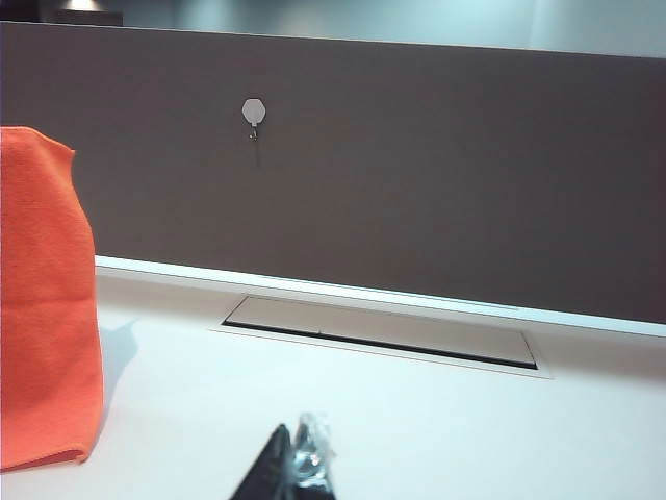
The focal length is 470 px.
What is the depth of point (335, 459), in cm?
37.5
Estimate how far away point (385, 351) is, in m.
0.543
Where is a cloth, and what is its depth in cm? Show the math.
Position in the image: (52, 398)
Edge pixels: (51, 140), (51, 461)
Size in pixels = 461 − 140 = 321 px
Real size ≈ 26.8 cm
Depth = focal length × real size ÷ size in pixels = 470 × 26.8 ÷ 321 = 39.2 cm
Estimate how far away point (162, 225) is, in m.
0.692
